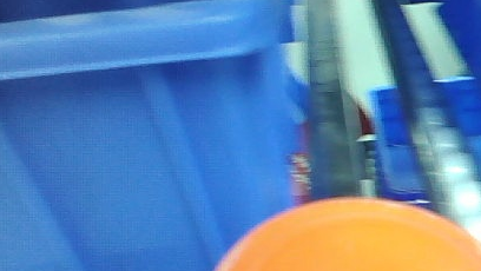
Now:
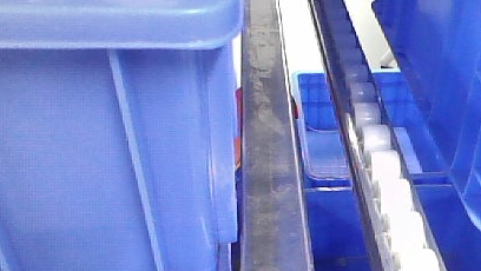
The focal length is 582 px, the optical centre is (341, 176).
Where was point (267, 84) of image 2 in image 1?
[329, 98]
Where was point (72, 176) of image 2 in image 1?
[130, 194]
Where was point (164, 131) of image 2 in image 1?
[209, 143]
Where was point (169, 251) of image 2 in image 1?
hidden
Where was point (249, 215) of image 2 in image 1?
hidden
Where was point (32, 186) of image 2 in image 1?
[95, 207]
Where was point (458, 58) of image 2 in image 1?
out of view
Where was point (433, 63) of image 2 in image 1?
out of view
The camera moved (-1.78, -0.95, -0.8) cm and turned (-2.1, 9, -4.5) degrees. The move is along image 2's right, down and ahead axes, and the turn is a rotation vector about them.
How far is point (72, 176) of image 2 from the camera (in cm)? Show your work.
Match in image 1: (130, 194)
Lens distortion: small
With the camera's turn undone = (130, 194) rotated by (2.1, -9, 4.5) degrees = (19, 152)
Shift in x = 19 − 72 = -53 px
Pixels from centre = 19 − 341 = -322 px
Depth = (focal length × move right − pixels from centre × move ahead) / shift = (582 × (-1.78) − (-322) × (-0.8)) / (-53) = (-1035.96 − 257.6) / (-53) = -1293.56 / (-53) = 24.4 cm
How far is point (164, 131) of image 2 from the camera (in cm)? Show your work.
Match in image 1: (209, 143)
Lens distortion: small
With the camera's turn undone = (209, 143) rotated by (2.1, -9, 4.5) degrees = (112, 105)
Shift in x = 112 − 164 = -52 px
Pixels from centre = 112 − 341 = -229 px
Depth = (focal length × move right − pixels from centre × move ahead) / shift = (582 × (-1.78) − (-229) × (-0.8)) / (-52) = (-1035.96 − 183.2) / (-52) = -1219.16 / (-52) = 23.4 cm
